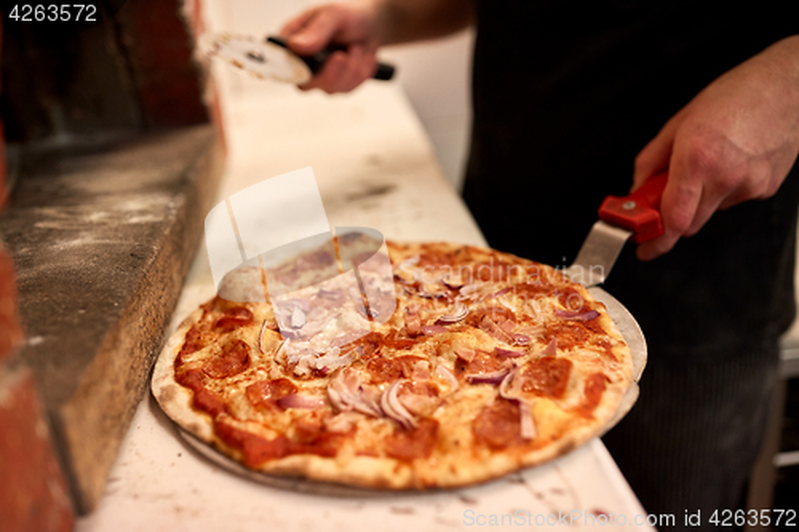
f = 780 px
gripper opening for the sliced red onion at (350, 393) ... 2.3cm
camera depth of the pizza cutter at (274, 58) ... 77.6cm
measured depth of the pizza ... 49.3cm
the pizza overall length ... 30.4cm
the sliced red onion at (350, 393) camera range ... 47.2cm
